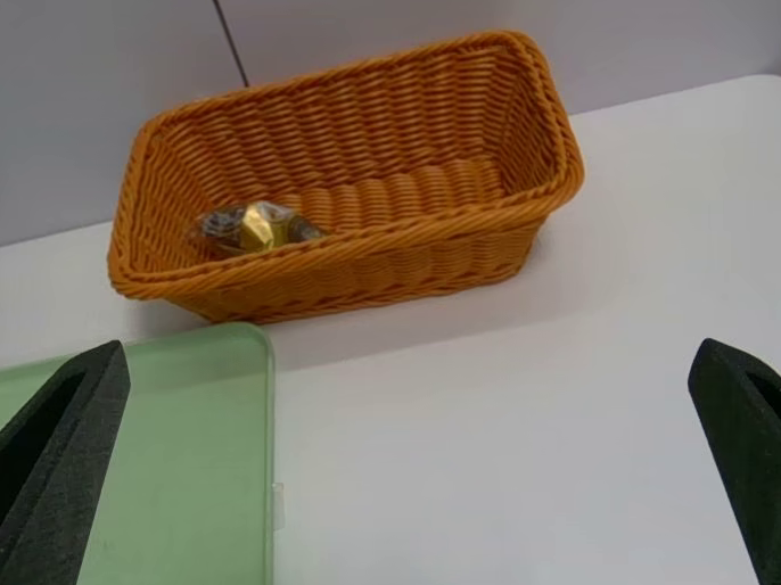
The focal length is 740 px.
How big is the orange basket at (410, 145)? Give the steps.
Physical span ≈ 29.2 cm
Opposite edges: (111, 246), (573, 137)
Span in pixels = √((573 − 111)² + (246 − 137)²) = 475 px
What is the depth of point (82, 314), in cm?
57.8
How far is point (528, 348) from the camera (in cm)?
45.6
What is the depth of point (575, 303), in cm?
46.9
